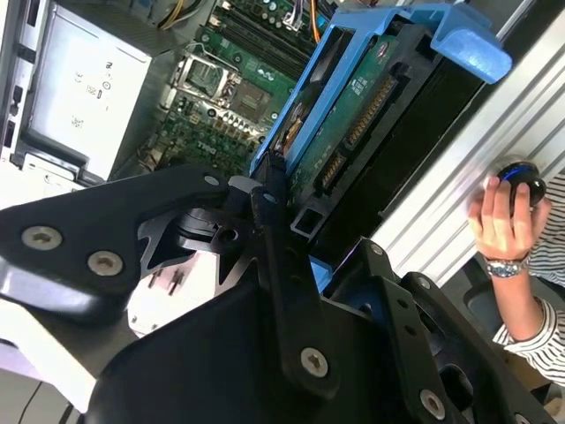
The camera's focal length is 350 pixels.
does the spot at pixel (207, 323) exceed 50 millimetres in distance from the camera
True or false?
true
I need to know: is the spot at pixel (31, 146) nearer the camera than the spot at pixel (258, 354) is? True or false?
false
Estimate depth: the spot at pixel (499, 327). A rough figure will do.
Roughly 725 millimetres from the viewpoint.
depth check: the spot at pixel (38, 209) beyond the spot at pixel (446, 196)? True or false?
false
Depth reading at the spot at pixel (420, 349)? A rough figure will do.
The camera is 80 millimetres from the spot at pixel (420, 349).
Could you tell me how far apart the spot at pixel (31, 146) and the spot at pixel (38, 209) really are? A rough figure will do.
About 309 millimetres.
